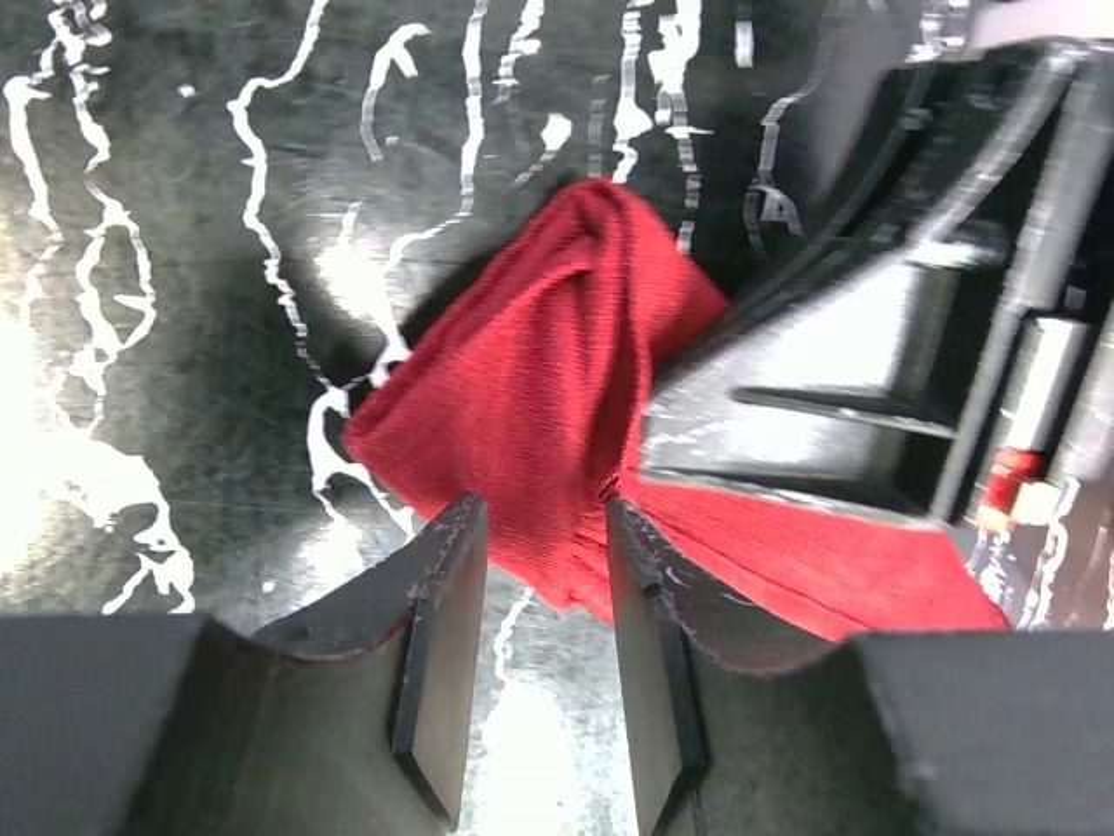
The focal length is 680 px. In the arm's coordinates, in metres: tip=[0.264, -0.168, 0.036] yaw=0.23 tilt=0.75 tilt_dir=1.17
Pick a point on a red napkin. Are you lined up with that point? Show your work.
Red napkin: at (516, 401)
Spot straight below the gripper: (541, 505)
Error right in the image ≈ -0.003 m
Error up in the image ≈ 0.023 m
Image right, in the arm's axes = (cos(yaw), sin(yaw)) = (cos(0.23), sin(0.23)) = (0.974, 0.228)
Image up, in the arm's axes = (-sin(yaw), cos(yaw)) = (-0.228, 0.974)
Move = error right * image right + error up * image up = -0.003 * (0.974, 0.228) + 0.023 * (-0.228, 0.974) = (-0.008, 0.022) m
New position = tip + move = (0.264, -0.168) + (-0.008, 0.022) = (0.256, -0.146) m
Distance to move = sqrt((-0.008)^2 + 0.022^2) = 0.023 m
Lined up (within 0.02 m)? 0.023 >= 0.02, so no
